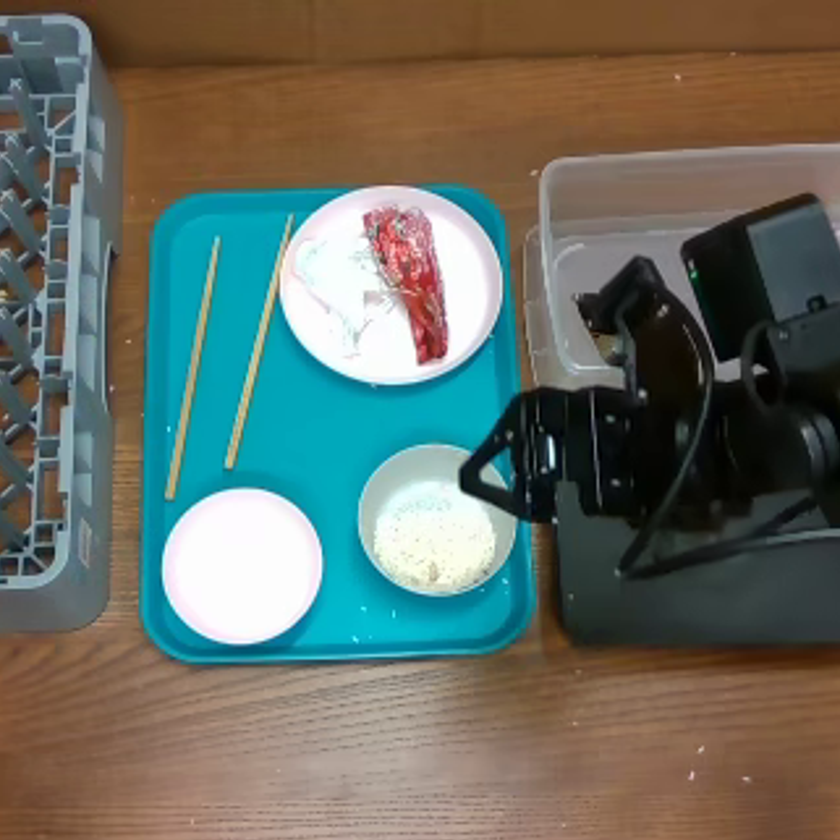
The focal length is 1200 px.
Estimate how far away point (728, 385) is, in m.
0.566
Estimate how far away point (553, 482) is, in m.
0.590
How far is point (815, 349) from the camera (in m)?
0.505
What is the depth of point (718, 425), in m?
0.556
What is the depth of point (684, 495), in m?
0.583
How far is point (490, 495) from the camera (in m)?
0.633
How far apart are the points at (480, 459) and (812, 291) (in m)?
0.198
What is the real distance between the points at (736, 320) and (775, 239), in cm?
4.1
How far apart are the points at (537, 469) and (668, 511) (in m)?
0.076
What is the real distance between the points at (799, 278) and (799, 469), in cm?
9.1
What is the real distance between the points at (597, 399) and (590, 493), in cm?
4.7
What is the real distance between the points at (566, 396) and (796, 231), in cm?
14.0
